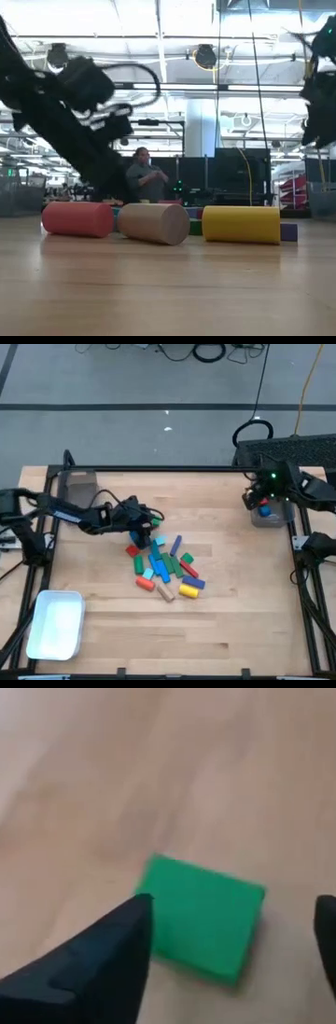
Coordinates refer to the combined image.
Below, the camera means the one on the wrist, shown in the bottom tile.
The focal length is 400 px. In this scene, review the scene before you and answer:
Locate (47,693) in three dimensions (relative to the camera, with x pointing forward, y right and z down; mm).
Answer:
(210, -62, -84)

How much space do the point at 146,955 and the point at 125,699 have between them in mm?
142

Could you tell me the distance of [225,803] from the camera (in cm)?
15.7

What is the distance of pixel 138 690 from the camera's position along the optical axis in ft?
0.65

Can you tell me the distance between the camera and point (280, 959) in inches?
4.97

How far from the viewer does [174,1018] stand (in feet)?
0.41

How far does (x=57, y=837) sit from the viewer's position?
16.6cm

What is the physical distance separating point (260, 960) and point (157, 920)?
0.04 m

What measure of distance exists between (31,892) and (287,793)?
106mm

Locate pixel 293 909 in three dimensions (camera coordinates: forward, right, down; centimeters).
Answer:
(13.2, 4.2, 1.8)

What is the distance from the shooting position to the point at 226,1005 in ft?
0.41

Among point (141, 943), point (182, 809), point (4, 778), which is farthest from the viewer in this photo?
point (4, 778)

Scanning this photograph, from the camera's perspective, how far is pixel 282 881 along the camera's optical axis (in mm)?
138

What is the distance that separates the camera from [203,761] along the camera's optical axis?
16.9 centimetres

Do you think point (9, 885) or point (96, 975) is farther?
point (9, 885)
